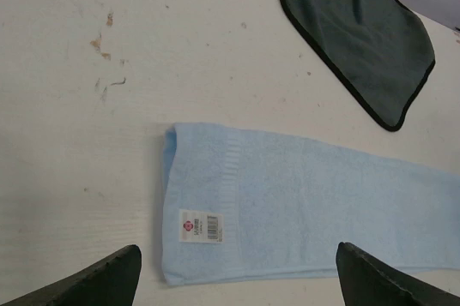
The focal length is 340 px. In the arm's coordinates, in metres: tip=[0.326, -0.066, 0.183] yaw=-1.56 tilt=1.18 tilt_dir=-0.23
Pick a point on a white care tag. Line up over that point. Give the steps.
White care tag: at (199, 227)
Where the gripper would land: (147, 266)
Offset right in the image: about 0.046 m
Offset up in the image: about 0.039 m
Image right, in the arm's axes = (cos(yaw), sin(yaw)) = (cos(-1.56), sin(-1.56)) = (0.011, -1.000)
Image up, in the arm's axes = (-sin(yaw), cos(yaw)) = (1.000, 0.011)
Move = offset right * image right + offset up * image up = 0.046 * (0.011, -1.000) + 0.039 * (1.000, 0.011) = (0.040, -0.046) m
New position = tip + move = (0.326, -0.066) + (0.040, -0.046) = (0.366, -0.112) m
Distance to move = sqrt(0.040^2 + (-0.046)^2) = 0.061 m
Lined up before the move (within 0.02 m)? 0.061 >= 0.02, so no
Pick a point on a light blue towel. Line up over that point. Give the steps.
Light blue towel: at (291, 195)
Where the gripper would land: (147, 266)
Offset right in the image: about 0.158 m
Offset up in the image: about 0.085 m
Image right, in the arm's axes = (cos(yaw), sin(yaw)) = (cos(-1.56), sin(-1.56)) = (0.011, -1.000)
Image up, in the arm's axes = (-sin(yaw), cos(yaw)) = (1.000, 0.011)
Move = offset right * image right + offset up * image up = 0.158 * (0.011, -1.000) + 0.085 * (1.000, 0.011) = (0.087, -0.157) m
New position = tip + move = (0.326, -0.066) + (0.087, -0.157) = (0.413, -0.223) m
Distance to move = sqrt(0.087^2 + (-0.157)^2) = 0.179 m
Lined up before the move (within 0.02 m)? 0.179 >= 0.02, so no
